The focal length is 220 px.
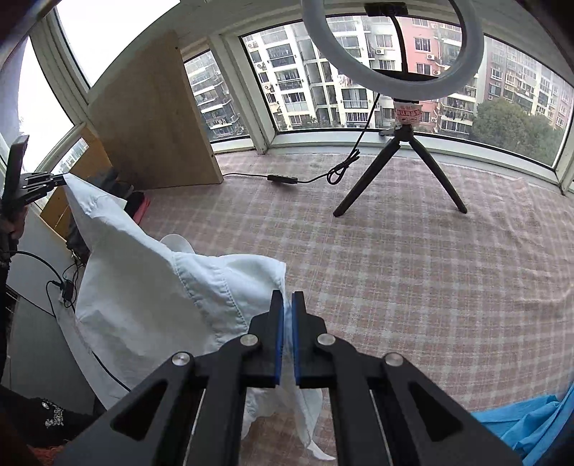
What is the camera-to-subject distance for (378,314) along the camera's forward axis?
0.25 meters

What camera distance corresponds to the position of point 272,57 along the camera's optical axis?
14.60 inches

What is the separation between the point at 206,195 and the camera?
1.602ft

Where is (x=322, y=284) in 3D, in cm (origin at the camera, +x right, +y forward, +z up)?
(4.8, 29.7, -6.3)

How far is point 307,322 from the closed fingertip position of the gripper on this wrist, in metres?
0.04

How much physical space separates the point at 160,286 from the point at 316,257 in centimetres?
23.0

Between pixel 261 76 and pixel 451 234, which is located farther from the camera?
pixel 261 76

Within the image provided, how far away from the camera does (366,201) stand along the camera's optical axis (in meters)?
0.36

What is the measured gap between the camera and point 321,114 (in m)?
0.47

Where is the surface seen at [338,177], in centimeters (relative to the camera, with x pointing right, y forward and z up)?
(9.5, 39.6, 11.3)

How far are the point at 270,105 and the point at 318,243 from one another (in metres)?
0.39

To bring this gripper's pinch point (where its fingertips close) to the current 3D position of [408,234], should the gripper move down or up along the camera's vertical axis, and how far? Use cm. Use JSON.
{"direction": "up", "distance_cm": 4.2}

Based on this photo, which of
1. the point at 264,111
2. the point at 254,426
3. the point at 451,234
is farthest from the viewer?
the point at 264,111

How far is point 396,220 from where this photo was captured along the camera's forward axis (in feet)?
1.05

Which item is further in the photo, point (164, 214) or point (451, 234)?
point (164, 214)

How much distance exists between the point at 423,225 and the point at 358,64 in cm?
25.5

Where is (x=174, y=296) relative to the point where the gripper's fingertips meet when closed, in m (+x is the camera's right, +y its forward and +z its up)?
(-0.079, 0.005, -0.003)

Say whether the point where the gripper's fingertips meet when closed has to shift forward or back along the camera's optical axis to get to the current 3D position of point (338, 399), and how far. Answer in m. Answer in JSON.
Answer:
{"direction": "back", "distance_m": 0.079}

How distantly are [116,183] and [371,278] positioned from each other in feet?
2.20

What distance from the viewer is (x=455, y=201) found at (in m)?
0.29

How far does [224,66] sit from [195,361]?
0.53 m

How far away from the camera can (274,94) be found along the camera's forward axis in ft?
1.50

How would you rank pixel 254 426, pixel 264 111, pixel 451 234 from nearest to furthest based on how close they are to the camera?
1. pixel 254 426
2. pixel 451 234
3. pixel 264 111

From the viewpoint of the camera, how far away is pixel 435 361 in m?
0.19

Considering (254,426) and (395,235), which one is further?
(395,235)

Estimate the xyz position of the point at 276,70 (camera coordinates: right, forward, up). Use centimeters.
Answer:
(-2.4, 39.7, 38.6)

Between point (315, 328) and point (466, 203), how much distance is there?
38.4 centimetres
